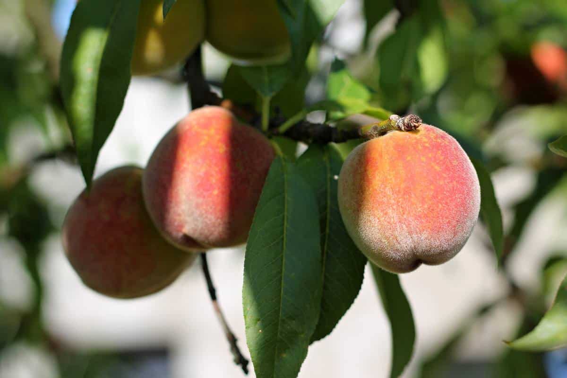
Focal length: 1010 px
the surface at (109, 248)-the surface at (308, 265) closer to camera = the surface at (308, 265)
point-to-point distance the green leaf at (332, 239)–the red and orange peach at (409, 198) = 5 centimetres
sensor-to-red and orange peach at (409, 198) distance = 44 centimetres
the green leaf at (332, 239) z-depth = 48 centimetres
